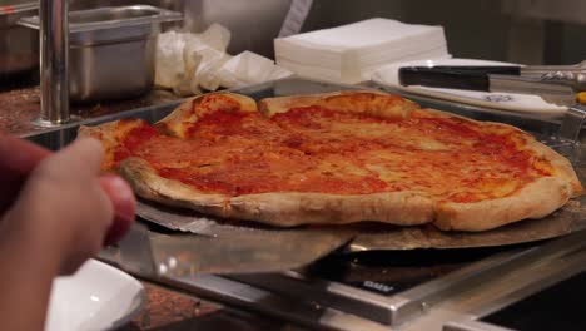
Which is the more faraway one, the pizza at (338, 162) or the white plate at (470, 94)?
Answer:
It's the white plate.
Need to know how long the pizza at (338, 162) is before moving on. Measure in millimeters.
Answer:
Estimated 415 millimeters.
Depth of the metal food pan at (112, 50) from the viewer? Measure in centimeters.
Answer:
Close to 184.2 centimeters.
